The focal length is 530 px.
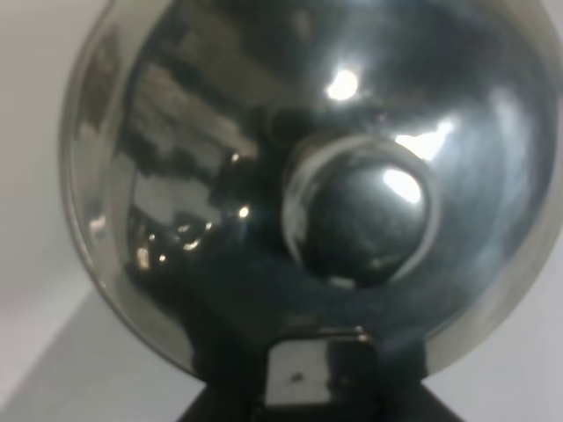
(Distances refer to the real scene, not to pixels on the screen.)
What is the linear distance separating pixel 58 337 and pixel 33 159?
11.6cm

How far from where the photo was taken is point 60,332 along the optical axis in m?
0.265

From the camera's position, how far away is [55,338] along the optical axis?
26.6cm

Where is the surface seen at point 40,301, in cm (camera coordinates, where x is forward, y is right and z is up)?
(23.7, -10.7, -3.9)

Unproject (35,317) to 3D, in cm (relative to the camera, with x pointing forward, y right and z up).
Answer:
(24.2, -11.1, -4.7)

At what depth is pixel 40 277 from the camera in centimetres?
22.8

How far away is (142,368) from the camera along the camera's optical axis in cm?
32.2

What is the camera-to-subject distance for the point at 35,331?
0.249 meters

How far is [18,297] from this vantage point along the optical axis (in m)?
0.225

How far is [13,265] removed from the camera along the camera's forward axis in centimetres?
21.1

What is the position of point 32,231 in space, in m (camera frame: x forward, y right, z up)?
(0.207, -0.096, -0.007)

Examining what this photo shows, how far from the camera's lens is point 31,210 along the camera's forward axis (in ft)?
0.657

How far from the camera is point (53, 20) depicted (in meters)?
0.161
